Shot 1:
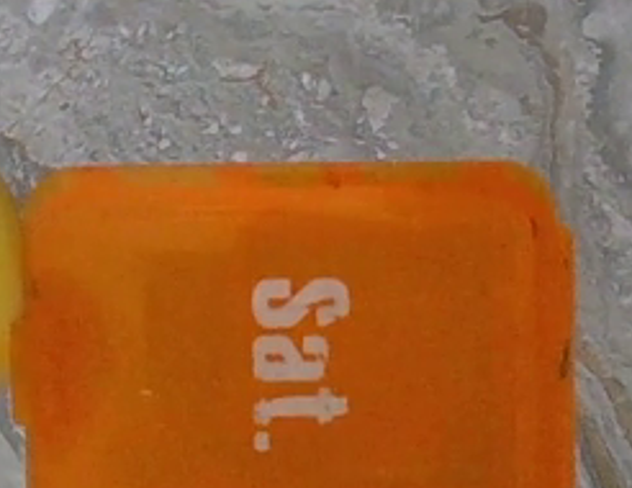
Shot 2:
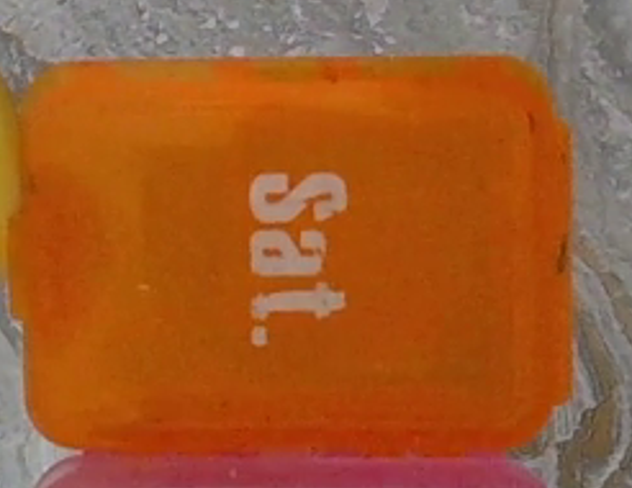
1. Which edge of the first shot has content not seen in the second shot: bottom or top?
top
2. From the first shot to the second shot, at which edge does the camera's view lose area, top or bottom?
top
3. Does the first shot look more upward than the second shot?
yes
